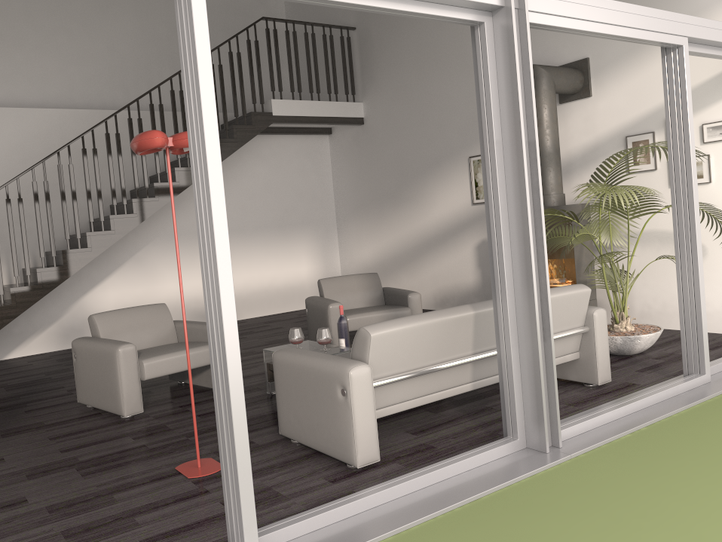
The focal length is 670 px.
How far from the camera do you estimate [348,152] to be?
1017 cm

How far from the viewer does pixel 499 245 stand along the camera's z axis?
11.0 ft

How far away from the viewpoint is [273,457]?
3.69 metres

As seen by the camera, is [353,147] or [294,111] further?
[353,147]

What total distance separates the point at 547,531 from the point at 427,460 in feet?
3.04

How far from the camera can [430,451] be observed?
11.7ft

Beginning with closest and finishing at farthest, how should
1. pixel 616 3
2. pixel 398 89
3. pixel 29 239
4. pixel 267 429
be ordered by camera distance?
pixel 616 3, pixel 267 429, pixel 29 239, pixel 398 89

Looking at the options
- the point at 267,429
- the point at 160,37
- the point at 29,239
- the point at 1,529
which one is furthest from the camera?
the point at 160,37

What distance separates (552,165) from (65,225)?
207 inches

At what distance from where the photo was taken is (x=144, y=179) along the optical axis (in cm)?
795

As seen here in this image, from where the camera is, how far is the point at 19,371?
712cm

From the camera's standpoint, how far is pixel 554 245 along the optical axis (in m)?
6.31

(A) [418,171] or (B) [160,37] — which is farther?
(B) [160,37]

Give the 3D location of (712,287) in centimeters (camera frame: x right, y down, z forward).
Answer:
(308, 14, 585)

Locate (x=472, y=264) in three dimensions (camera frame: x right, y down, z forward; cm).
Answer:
(138, -8, 824)

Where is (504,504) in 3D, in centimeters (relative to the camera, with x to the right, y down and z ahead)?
(60, 98, 284)

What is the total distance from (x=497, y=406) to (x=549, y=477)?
46.6 inches

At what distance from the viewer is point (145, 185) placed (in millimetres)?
7955

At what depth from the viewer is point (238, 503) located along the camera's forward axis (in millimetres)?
2464

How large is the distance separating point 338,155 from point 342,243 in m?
1.39

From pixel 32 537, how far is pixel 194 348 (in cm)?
218

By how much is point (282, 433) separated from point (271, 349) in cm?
119

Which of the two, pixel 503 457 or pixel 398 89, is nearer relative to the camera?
pixel 503 457
